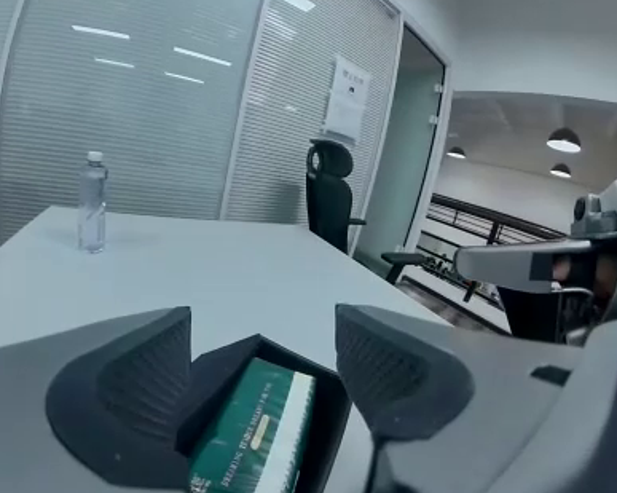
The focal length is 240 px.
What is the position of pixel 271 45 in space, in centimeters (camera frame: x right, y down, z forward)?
(-14.8, -98.9, 91.5)

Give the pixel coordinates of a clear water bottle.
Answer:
(93, 205)

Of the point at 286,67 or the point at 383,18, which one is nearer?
the point at 286,67

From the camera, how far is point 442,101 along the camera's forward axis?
204.6 cm

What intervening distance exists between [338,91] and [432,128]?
1430 millimetres

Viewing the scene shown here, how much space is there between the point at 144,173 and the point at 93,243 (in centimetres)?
58.1

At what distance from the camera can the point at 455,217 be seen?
2.477 metres

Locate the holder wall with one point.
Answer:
(327,466)

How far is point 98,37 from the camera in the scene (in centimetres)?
47.4

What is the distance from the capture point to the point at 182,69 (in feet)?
2.427

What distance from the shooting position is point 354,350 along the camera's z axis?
9.4 cm

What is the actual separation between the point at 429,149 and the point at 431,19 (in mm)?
1253

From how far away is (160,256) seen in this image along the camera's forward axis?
20.51 inches

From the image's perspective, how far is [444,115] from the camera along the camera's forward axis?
6.946 ft

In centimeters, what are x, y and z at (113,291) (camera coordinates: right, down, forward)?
(-34.8, 10.0, 35.9)

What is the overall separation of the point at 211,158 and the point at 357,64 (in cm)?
113.1

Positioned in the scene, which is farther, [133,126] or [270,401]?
[133,126]

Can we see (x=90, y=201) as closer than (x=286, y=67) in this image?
Yes

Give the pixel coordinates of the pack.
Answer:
(255, 449)

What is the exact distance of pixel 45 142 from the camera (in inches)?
21.08
